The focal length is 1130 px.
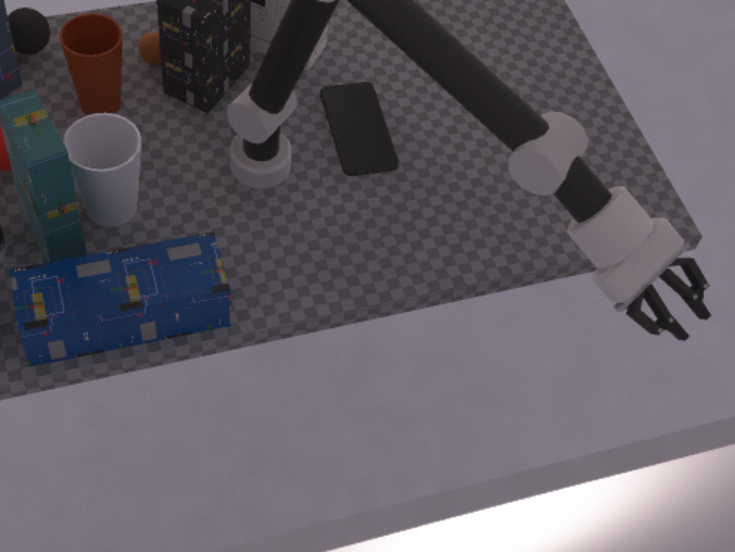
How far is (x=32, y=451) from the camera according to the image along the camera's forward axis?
2010 millimetres

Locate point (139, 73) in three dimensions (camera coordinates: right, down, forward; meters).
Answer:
(-0.285, -0.252, 1.408)

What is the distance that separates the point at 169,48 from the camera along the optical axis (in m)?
1.32

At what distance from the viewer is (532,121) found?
1.05m

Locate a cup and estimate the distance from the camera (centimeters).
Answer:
(106, 149), 125.4 centimeters

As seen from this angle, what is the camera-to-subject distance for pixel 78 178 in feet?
3.94

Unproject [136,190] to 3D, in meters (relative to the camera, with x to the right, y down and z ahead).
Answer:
(-0.256, -0.095, 1.248)

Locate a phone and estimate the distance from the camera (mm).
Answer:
(358, 129), 1380 mm

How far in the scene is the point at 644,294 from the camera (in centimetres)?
110.5

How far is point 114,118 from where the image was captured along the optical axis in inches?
48.00

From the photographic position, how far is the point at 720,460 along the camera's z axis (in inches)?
32.95

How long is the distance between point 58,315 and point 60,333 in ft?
0.07

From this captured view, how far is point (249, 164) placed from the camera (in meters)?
1.30
